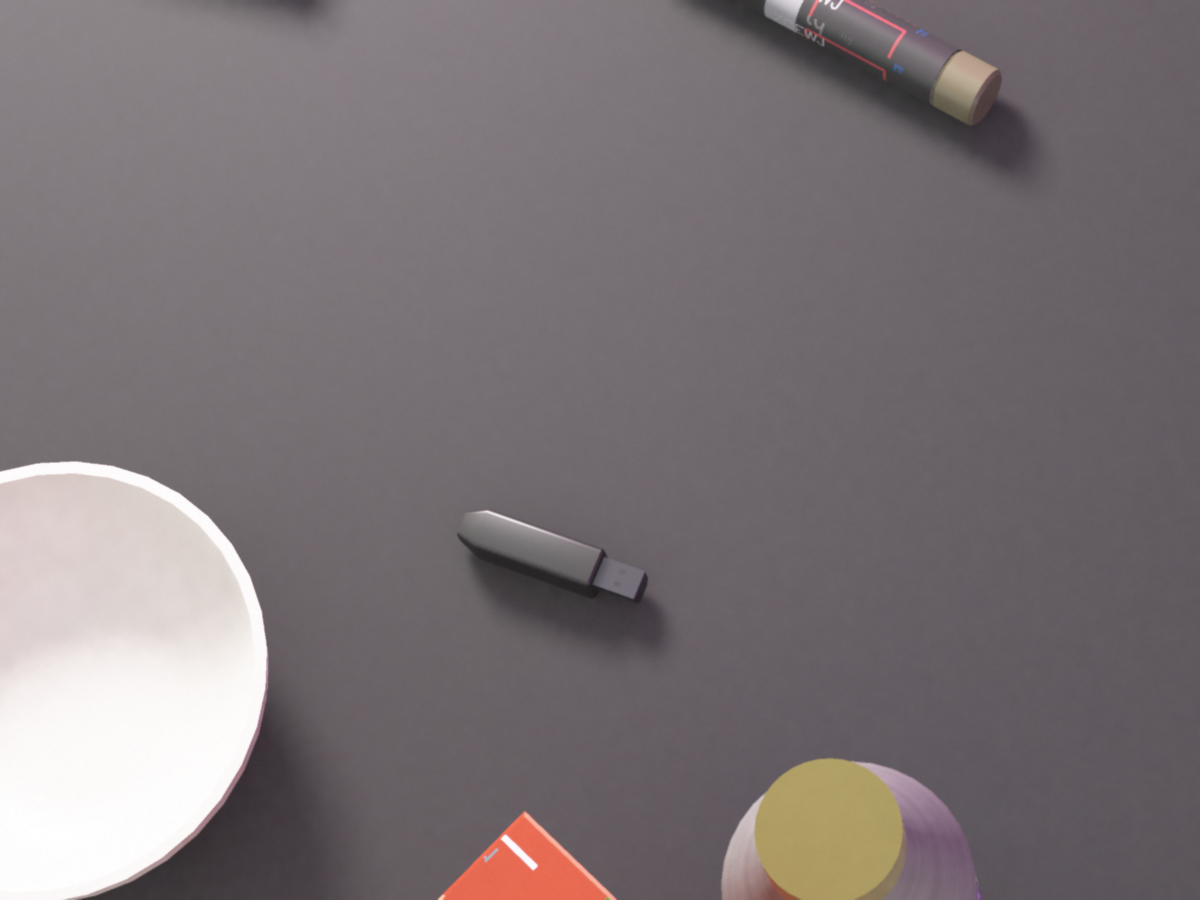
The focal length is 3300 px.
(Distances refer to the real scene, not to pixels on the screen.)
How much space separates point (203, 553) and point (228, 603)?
15 millimetres

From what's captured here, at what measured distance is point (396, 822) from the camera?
0.847m

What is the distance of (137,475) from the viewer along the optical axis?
0.852 meters

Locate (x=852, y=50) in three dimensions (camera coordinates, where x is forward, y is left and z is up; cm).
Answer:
(89.0, -6.8, 10.8)

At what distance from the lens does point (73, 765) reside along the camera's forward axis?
0.861 metres

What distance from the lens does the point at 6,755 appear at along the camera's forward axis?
865 mm

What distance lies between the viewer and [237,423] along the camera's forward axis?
2.929ft

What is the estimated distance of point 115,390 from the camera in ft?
2.958

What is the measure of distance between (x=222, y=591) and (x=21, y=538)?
0.059 metres

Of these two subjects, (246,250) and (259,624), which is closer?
(259,624)

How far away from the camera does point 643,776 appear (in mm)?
842

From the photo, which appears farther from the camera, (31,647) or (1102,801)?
(31,647)

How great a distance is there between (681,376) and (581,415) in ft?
0.094

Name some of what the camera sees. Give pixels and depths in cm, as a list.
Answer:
- plug (549, 556): 85.3 cm

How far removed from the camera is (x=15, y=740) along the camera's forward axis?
2.842 ft

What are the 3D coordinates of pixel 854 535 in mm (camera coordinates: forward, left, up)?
(856, -66, -22)

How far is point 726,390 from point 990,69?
11.1 centimetres

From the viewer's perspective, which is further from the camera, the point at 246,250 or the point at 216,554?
the point at 246,250
